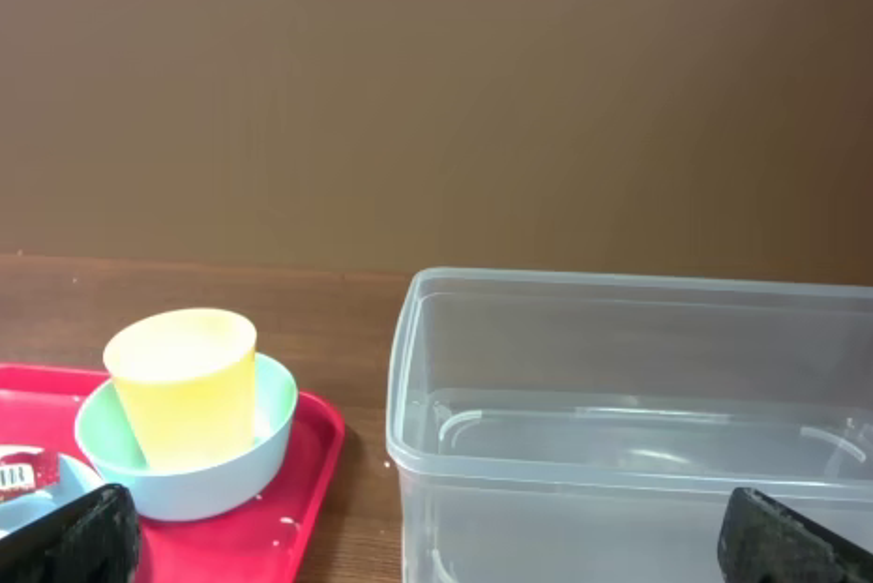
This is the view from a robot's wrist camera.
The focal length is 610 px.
Question: Which half of the photo should I crop off to remove the part of the red tray at <223, 559>, right or left?
(A) left
(B) right
Answer: (A)

Question: Which side of the cup do I put my fingers on to slide it farther from the gripper, left or right, in the camera view?
(A) right
(B) left
Answer: (A)

Question: From the camera's perspective, if the gripper moves sideways to knock the cup aside, is the gripper side farthest from the cup its left or right?
(A) left
(B) right
Answer: (B)

